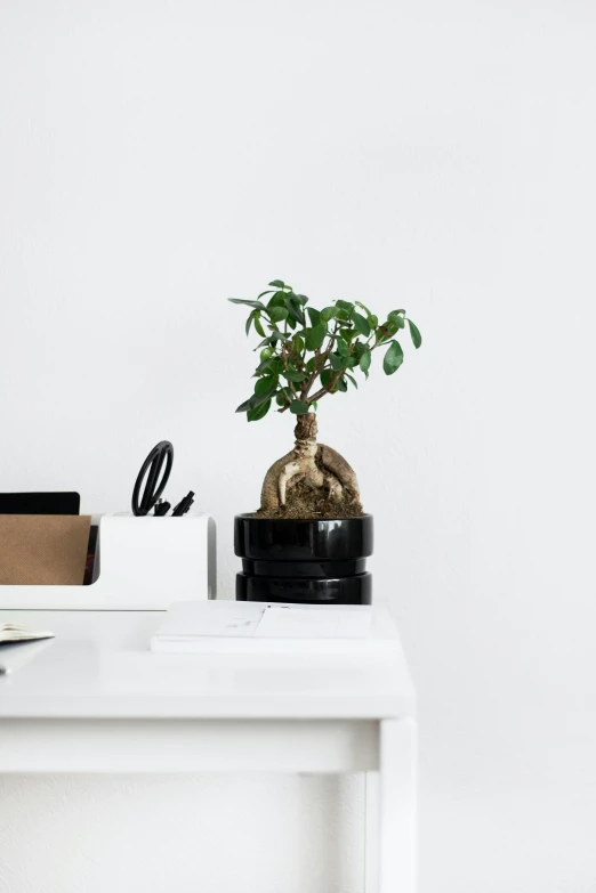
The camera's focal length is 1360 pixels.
**How far does the camera sit from the bonsai tree?**
Approximately 171 cm.

**Measure the bonsai tree at (305, 382) to the exposed root ball at (309, 480), straight line.**
Approximately 12 cm.

**Between pixel (459, 537) and the black ceramic pot at (304, 560), what's the distance?**
Approximately 38 cm.

**For this image, determine the depth of the exposed root ball.**
Approximately 171 cm.

**So how far away from us is the black ceramic pot in this picture?**
Approximately 163 cm.

**quick check: pixel (1, 407) or pixel (142, 579) closer to cam?**
Pixel (142, 579).

